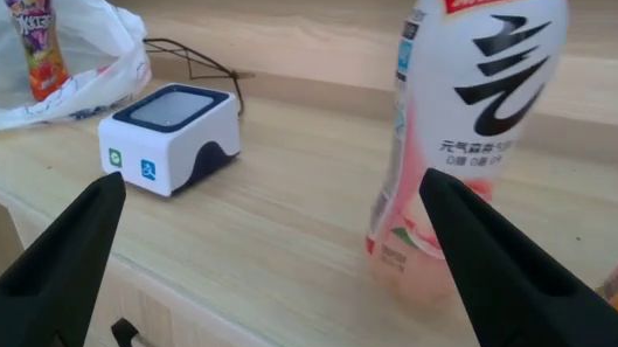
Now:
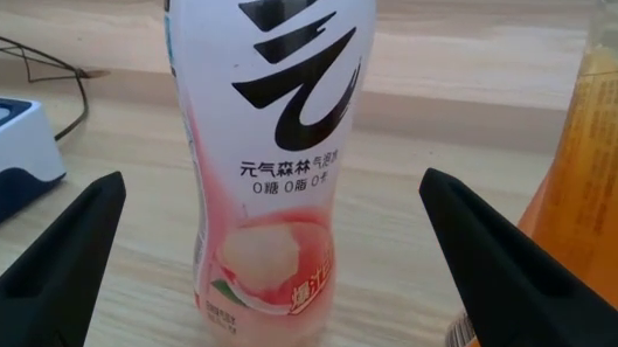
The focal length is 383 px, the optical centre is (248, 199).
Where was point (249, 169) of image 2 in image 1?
[448, 146]
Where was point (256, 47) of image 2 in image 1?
[478, 65]
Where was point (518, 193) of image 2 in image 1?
out of view
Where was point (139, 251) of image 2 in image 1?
[302, 213]
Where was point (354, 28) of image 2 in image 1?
[548, 57]
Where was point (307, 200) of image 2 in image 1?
[483, 174]
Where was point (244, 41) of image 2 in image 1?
[470, 61]
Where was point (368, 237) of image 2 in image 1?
hidden
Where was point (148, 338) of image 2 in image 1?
[321, 273]
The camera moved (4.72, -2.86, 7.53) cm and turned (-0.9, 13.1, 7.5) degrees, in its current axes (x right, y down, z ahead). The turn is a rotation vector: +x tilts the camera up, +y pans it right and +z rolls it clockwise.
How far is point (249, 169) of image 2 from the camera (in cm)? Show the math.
In image 1: (448, 146)
Lens distortion: small
With the camera's turn undone = (448, 146) rotated by (0.9, -13.1, -7.5) degrees = (339, 126)
Disparity in x = 339 - 249 = 90 px
Pixels from centre = 339 - 248 = 91 px
Depth = (focal length * move right - pixels from centre * move ahead) / disparity = (383 * 4.72 - 91 * 7.53) / 90 = (1807.76 - 685.23) / 90 = 1122.53 / 90 = 12.5 cm
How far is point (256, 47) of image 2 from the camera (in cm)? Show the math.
In image 1: (478, 65)
Lens distortion: small
With the camera's turn undone = (478, 65) rotated by (0.9, -13.1, -7.5) degrees = (355, 50)
Disparity in x = 355 - 256 = 99 px
Pixels from centre = 355 - 248 = 107 px
Depth = (focal length * move right - pixels from centre * move ahead) / disparity = (383 * 4.72 - 107 * 7.53) / 99 = (1807.76 - 805.71) / 99 = 1002.05 / 99 = 10.1 cm
